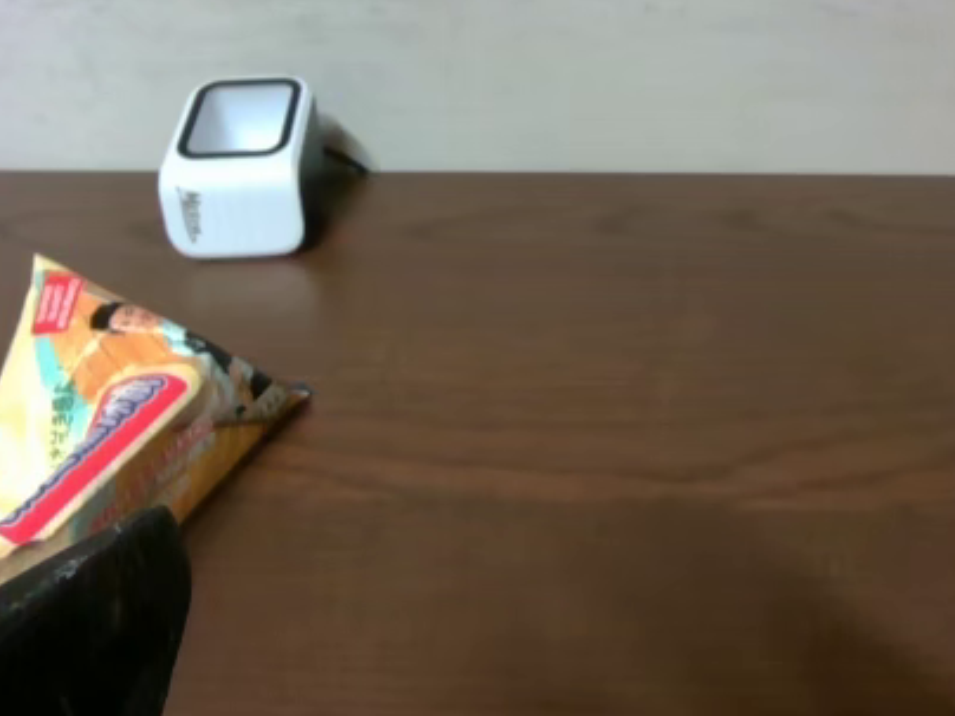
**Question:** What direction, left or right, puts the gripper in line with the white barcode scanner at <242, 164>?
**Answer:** left

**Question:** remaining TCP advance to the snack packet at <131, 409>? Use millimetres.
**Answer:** 170 millimetres

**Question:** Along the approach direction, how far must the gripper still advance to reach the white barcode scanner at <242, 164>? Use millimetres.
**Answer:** 382 millimetres

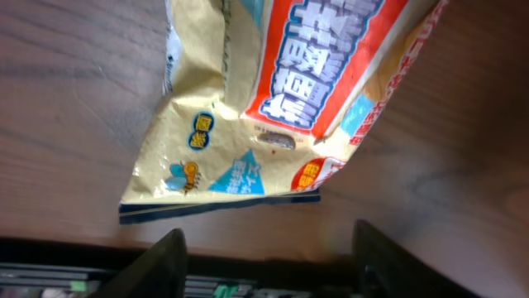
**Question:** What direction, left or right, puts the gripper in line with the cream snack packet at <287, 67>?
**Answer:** right

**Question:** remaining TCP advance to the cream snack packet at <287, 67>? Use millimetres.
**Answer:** 43 millimetres

